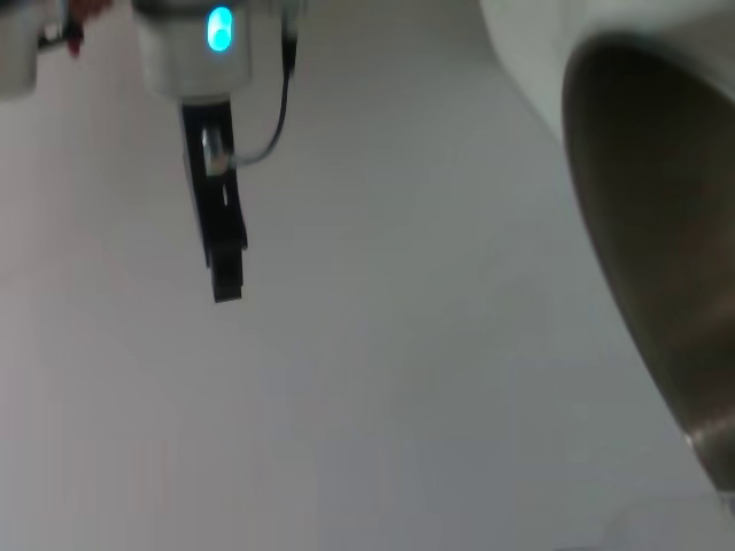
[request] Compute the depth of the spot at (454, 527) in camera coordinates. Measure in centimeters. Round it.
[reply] It's about 49 cm away.
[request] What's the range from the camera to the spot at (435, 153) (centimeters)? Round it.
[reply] Roughly 61 cm from the viewpoint.
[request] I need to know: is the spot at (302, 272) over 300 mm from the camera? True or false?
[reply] true
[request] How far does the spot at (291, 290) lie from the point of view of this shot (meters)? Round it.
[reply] 0.57 m.
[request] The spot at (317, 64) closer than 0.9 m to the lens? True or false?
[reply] true
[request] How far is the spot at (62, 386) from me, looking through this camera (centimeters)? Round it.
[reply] The depth is 56 cm.
